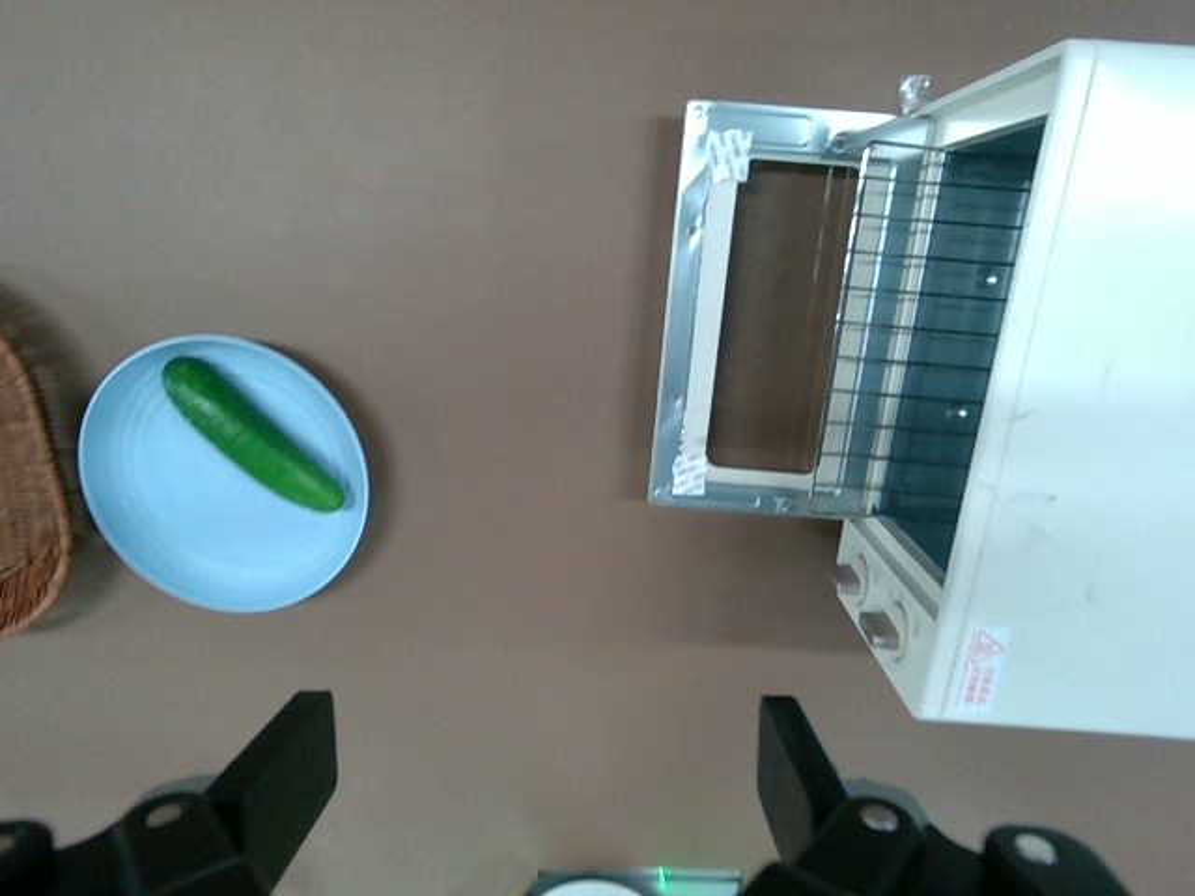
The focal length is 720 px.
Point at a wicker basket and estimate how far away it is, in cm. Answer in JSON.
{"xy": [28, 504], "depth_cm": 58.5}
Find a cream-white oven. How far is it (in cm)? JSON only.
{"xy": [1093, 374], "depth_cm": 35.3}
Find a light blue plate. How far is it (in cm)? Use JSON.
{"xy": [168, 542], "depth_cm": 59.3}
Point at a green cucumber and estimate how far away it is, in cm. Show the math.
Position in the image: (253, 435)
Edge pixels: (169, 362), (327, 512)
Size in pixels = sqrt((327 - 169)**2 + (512 - 362)**2) = 218 px
Real size ~ 16.0 cm
Depth = focal length * real size / size in pixels = 720 * 16.0 / 218 = 52.8 cm
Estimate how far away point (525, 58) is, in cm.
50.9
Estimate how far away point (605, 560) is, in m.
0.610
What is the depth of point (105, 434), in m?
0.562
